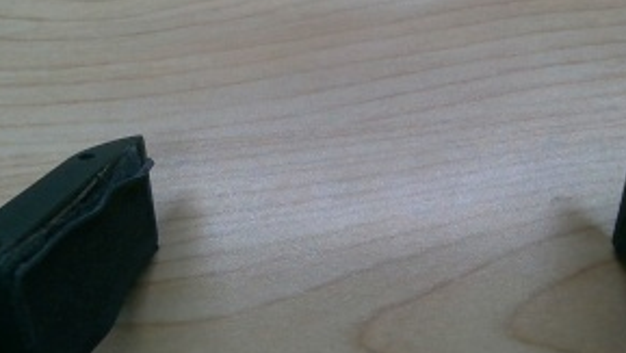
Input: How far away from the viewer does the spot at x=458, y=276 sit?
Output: ~92 mm.
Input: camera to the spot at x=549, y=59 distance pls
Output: ~108 mm.
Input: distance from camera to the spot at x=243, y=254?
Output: ~96 mm.
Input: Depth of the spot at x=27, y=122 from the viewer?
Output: ~110 mm.
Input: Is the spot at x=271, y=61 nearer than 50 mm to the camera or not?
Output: No.
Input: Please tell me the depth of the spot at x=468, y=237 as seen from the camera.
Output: ~94 mm.
